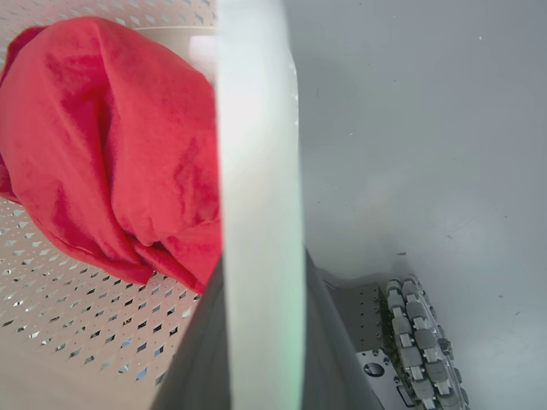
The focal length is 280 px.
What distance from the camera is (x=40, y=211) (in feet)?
0.64

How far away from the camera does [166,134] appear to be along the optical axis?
172 millimetres

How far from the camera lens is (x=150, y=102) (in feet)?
0.56

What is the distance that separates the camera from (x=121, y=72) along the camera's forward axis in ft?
0.55

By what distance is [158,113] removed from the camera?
172mm

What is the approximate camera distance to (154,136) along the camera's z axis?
172 mm

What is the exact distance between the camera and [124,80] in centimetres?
16.7

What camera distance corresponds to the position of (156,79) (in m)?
0.17
